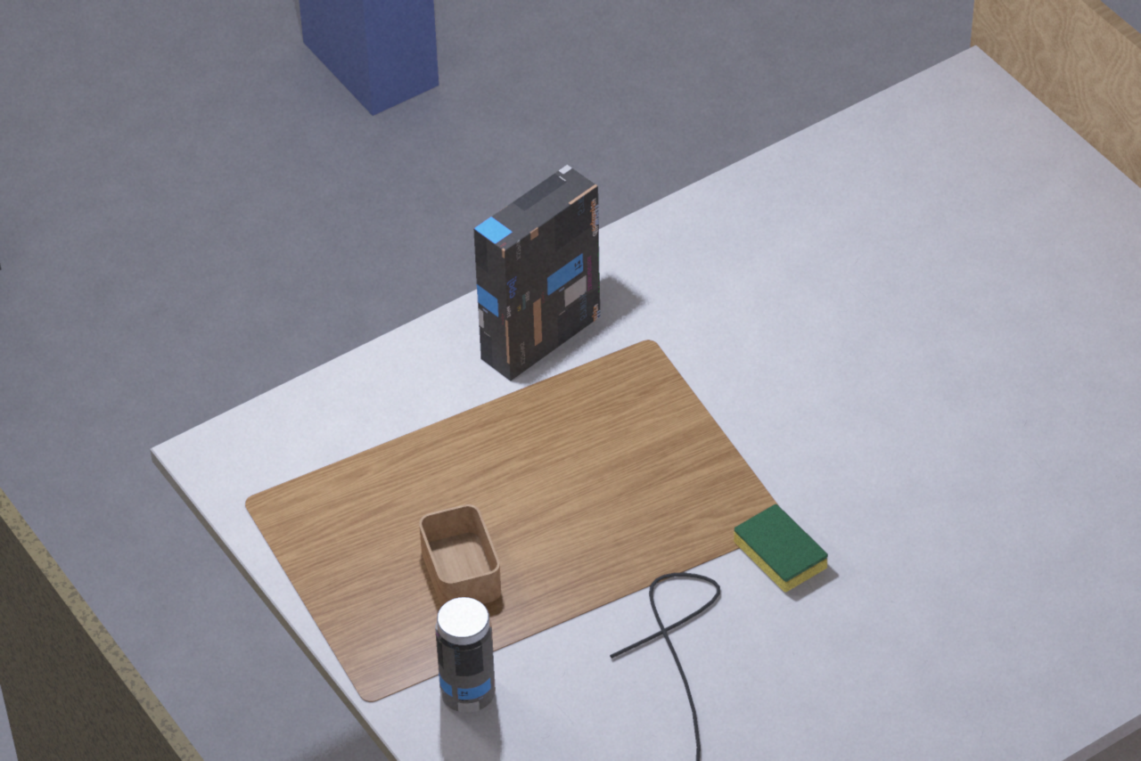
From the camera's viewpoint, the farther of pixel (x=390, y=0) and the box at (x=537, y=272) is pixel (x=390, y=0).
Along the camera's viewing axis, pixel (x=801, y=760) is 3.89 meters out.
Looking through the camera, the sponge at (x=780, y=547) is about 4.07 meters away.
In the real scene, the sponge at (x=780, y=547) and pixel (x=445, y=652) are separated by 0.46 meters, point to point.
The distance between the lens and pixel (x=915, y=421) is 4.24 meters.
